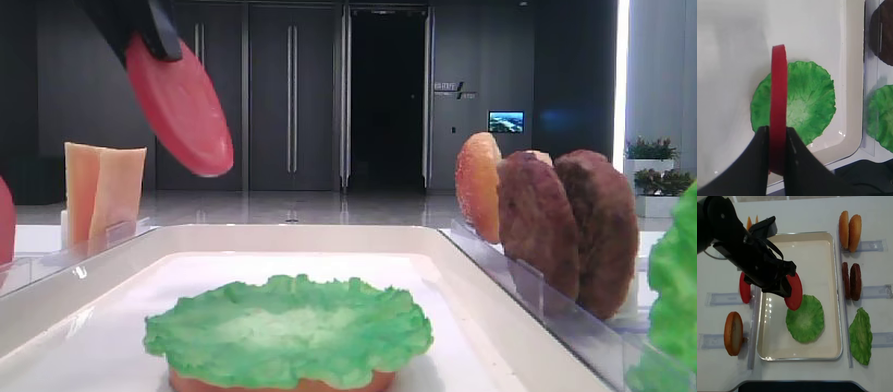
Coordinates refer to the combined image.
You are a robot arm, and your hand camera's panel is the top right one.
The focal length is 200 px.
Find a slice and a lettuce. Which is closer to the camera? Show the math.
Slice: at (778, 90), depth ≈ 10.0 cm
Lettuce: at (807, 102), depth ≈ 26.2 cm
Comparison: 10.0 < 26.2
Closer: slice
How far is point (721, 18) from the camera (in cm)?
22.2
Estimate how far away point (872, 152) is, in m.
0.320
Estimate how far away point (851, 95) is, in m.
0.301
